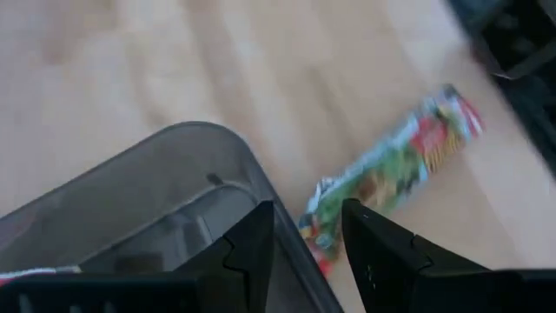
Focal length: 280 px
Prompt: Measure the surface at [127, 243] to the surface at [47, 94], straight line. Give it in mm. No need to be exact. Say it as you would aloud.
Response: one hundred twenty-seven millimetres

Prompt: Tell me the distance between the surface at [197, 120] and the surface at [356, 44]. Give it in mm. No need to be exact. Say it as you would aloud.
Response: one hundred twenty-four millimetres

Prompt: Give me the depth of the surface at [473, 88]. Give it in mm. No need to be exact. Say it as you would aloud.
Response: one hundred eighty-nine millimetres

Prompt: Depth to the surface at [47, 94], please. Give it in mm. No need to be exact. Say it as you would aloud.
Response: two hundred two millimetres

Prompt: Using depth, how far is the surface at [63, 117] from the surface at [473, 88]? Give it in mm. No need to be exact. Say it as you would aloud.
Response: two hundred eighty-five millimetres

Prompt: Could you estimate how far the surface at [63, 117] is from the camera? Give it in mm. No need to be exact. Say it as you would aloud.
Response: one hundred ninety-seven millimetres

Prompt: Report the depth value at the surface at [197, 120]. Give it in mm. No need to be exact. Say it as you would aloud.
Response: one hundred ninety-two millimetres

